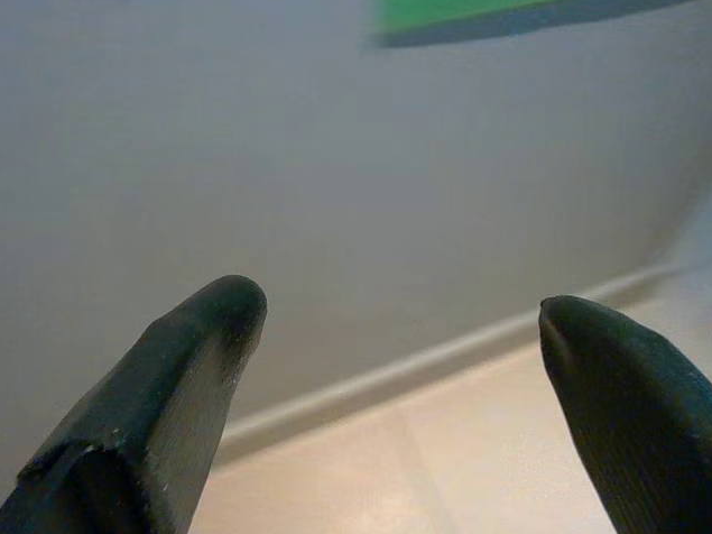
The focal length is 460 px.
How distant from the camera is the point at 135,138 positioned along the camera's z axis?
362 mm

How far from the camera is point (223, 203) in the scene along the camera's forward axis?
43.3 cm

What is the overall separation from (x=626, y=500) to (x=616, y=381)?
18 millimetres

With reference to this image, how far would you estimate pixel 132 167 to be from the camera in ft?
1.24

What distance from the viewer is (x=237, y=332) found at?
0.09 m

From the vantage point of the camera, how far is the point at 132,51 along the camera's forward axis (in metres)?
0.32

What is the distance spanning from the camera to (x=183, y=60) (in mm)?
333

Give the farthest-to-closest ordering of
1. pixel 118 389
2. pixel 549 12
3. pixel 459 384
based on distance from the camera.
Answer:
pixel 459 384 → pixel 549 12 → pixel 118 389

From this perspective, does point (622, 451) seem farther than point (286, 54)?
No

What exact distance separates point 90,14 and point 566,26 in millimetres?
398

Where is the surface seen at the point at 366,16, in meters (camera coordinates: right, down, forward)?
(0.008, -0.195, 0.353)

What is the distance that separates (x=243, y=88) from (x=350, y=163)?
0.423 ft

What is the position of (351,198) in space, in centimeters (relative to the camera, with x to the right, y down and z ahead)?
(-0.5, -7.3, 48.5)

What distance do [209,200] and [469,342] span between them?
569mm

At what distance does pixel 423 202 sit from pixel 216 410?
1.544 feet

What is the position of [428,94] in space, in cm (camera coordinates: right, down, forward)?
(6.8, -16.1, 42.6)

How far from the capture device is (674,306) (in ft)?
2.88

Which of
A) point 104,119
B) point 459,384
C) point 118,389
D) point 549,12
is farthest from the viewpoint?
point 459,384

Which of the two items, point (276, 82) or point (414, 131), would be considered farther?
point (414, 131)

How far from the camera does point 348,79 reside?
385 mm

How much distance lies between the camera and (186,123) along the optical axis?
36.8cm

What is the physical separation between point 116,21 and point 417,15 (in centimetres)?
22.2

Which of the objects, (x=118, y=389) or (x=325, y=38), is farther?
(x=325, y=38)
